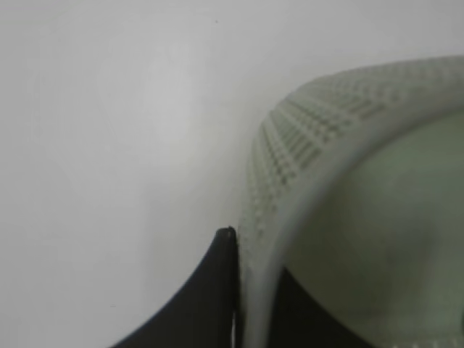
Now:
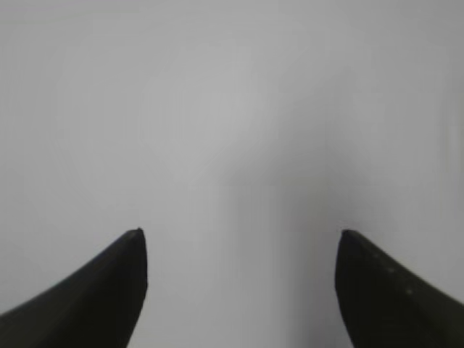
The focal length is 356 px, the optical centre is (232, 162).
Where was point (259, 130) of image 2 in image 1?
out of view
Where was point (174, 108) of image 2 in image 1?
out of view
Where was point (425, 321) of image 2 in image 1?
on the gripper
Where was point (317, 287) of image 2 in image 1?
out of view
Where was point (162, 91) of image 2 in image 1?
out of view
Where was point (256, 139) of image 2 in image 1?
out of view
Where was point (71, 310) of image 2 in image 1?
on the gripper
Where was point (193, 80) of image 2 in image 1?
out of view
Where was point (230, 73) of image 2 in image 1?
out of view
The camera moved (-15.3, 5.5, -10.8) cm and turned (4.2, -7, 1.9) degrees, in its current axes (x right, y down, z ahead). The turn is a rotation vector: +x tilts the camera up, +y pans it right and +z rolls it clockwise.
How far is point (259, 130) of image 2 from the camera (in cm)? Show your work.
In image 1: out of view, so can't triangulate
Estimated depth ≈ 32.2 cm
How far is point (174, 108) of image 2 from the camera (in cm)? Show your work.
In image 1: out of view, so can't triangulate
Estimated depth ≈ 32.2 cm
